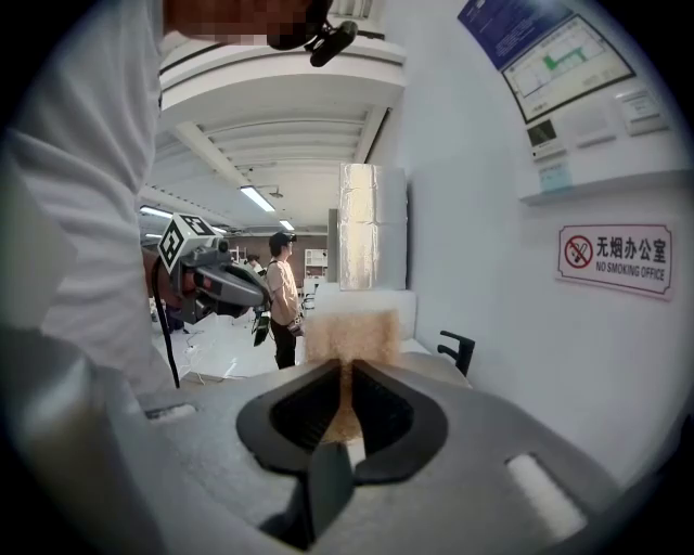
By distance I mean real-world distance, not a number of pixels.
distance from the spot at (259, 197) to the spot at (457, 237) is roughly 314.8 cm
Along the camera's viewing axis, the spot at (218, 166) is 166.7 cm out.
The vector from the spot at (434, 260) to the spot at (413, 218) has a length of 29.6 cm.
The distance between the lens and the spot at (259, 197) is 257.9 cm.
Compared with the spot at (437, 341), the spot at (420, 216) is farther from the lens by 14.3 cm.
